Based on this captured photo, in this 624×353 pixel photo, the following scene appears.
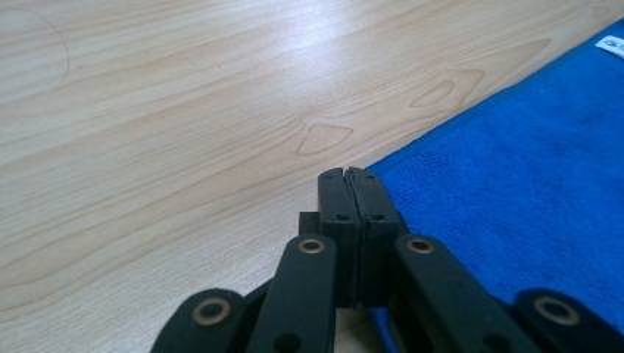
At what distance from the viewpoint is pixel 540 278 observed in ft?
0.35

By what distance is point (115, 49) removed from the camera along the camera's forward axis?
0.552 feet

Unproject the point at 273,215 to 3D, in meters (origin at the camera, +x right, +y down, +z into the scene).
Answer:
(-0.016, 0.016, 0.130)

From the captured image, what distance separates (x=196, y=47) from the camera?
0.576ft

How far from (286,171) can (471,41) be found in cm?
15.8

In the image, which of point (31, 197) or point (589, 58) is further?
point (589, 58)

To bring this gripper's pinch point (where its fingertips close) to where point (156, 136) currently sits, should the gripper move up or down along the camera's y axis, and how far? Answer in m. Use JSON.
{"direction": "up", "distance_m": 0.026}

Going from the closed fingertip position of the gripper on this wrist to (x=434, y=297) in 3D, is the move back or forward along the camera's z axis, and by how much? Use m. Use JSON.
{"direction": "back", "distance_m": 0.058}

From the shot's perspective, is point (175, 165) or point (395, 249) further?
point (175, 165)

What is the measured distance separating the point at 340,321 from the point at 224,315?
0.06 m

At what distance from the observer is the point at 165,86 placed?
0.16 meters

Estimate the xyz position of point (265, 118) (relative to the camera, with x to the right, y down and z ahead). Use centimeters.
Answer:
(-2.3, -2.8, 15.5)

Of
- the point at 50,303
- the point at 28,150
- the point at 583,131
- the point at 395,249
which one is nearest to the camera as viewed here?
the point at 395,249

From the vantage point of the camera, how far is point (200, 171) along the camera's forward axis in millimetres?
136

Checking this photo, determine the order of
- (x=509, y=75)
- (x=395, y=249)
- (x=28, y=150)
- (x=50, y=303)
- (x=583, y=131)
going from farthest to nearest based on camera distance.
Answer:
1. (x=509, y=75)
2. (x=583, y=131)
3. (x=28, y=150)
4. (x=50, y=303)
5. (x=395, y=249)

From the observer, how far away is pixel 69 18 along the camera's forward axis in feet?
0.58

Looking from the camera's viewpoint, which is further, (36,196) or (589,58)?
(589,58)

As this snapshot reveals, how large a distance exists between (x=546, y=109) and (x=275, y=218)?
0.16 metres

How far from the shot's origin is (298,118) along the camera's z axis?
157 mm

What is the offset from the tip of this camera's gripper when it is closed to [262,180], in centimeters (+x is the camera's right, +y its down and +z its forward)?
(-3.1, -0.6, 2.4)

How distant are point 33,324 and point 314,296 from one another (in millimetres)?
103

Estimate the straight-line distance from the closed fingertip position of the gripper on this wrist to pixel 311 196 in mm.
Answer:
25

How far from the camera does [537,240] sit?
4.63 inches

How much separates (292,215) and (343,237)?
53 mm

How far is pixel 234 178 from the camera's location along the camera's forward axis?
5.38 inches

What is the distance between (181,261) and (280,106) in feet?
0.28

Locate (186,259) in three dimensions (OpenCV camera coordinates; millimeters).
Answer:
(-46, 31, 117)
